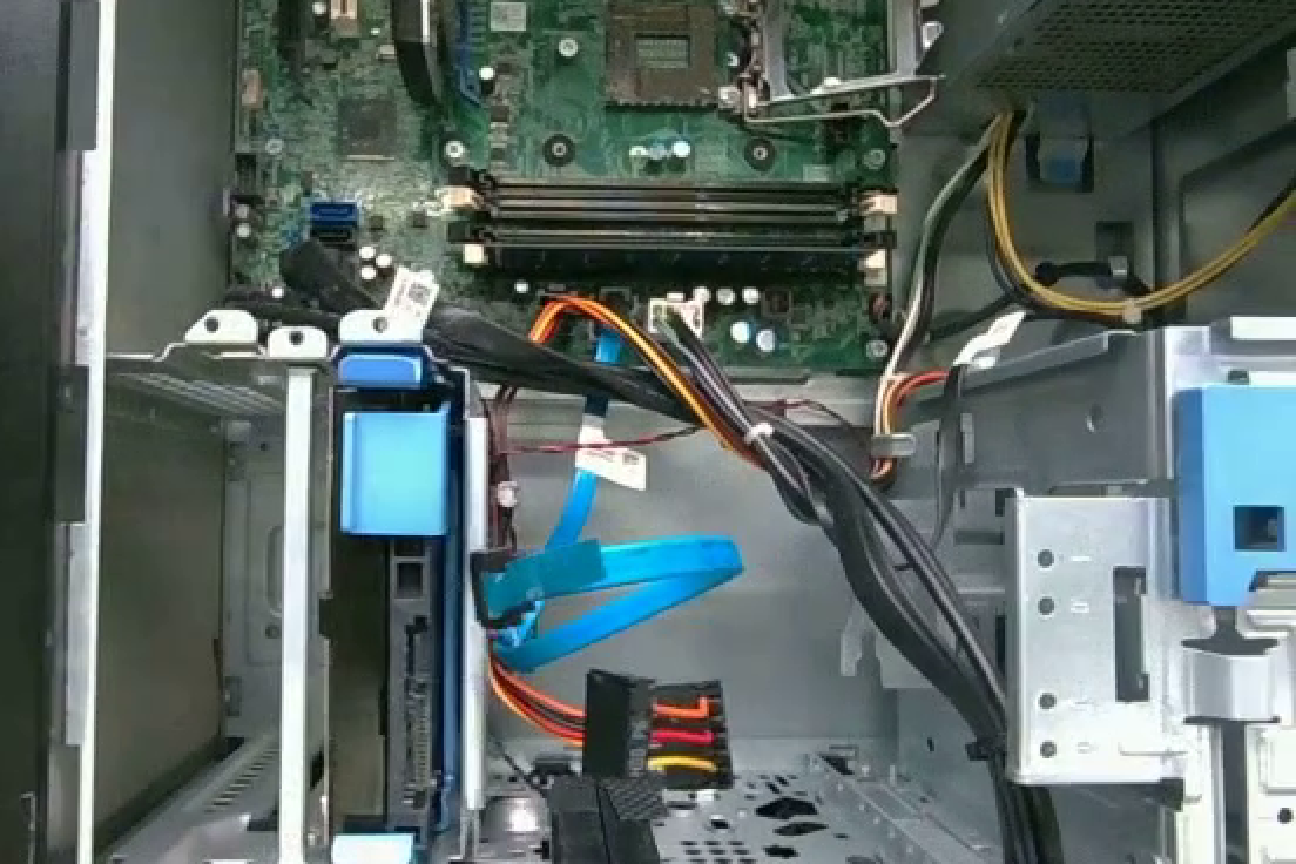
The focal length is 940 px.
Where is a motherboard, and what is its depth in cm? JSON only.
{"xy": [501, 81], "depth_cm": 34.6}
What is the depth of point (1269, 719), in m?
0.193
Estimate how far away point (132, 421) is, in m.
0.260
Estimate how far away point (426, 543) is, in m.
0.203
